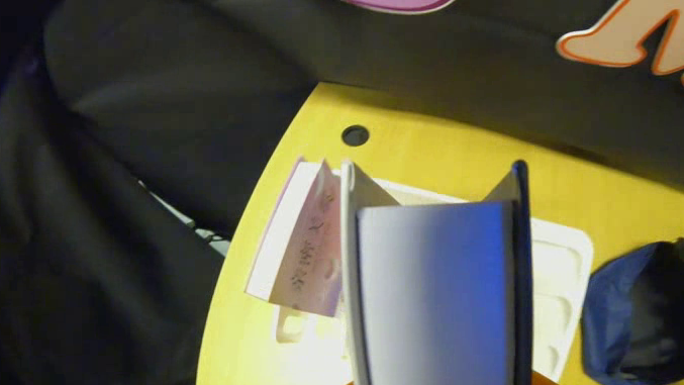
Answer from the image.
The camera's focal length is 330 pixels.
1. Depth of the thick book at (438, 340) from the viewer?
Around 6.0 centimetres.
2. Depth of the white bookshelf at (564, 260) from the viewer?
Around 31.6 centimetres.
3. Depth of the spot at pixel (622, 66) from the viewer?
Around 27.1 centimetres.
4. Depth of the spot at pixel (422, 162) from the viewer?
Around 61.1 centimetres.
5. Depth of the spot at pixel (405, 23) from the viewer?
Around 36.4 centimetres.
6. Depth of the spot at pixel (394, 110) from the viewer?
Around 67.9 centimetres.
